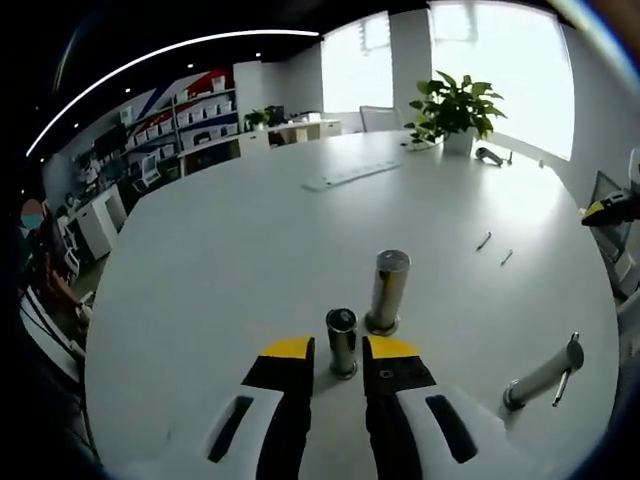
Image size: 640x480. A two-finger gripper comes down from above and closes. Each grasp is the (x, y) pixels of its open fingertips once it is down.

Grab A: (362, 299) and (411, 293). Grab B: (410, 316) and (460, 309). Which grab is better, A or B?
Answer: A

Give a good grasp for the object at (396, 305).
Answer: [[358, 275], [420, 313]]

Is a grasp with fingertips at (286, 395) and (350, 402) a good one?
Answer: No

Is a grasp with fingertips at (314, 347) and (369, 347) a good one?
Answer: Yes

